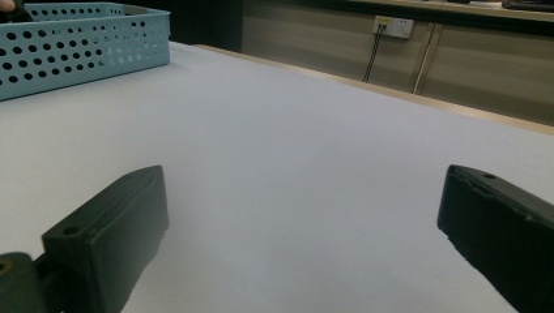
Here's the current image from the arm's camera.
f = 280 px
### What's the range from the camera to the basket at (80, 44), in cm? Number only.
37.4

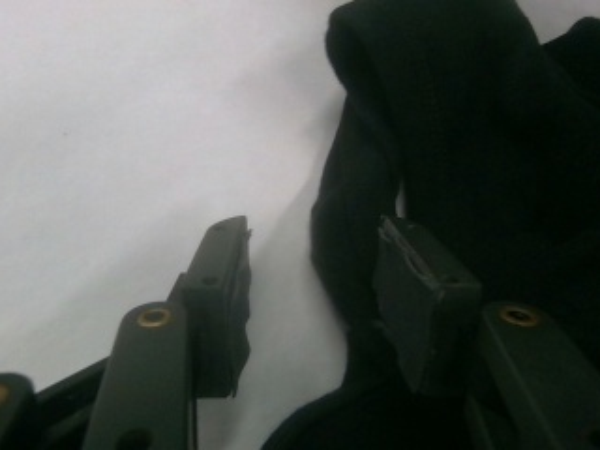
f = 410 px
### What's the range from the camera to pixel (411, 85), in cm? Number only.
13.7

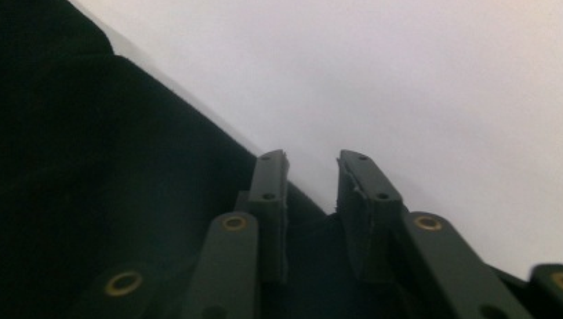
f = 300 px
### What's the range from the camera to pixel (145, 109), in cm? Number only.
15.0

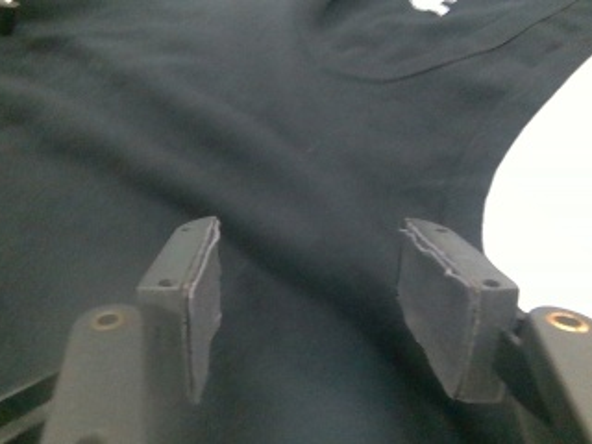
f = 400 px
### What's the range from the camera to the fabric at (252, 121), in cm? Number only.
19.9

